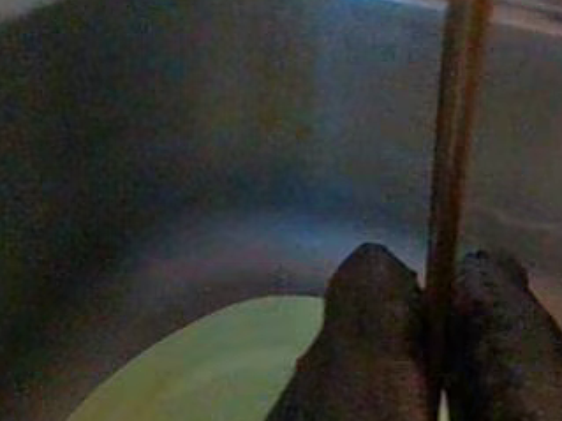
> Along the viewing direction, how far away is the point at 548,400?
63 mm
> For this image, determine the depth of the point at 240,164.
397 mm
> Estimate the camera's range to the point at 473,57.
72 mm
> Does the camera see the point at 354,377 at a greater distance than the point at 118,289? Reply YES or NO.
NO
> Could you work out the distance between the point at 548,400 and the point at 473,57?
35 mm
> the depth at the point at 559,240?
404 mm
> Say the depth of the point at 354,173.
406 mm
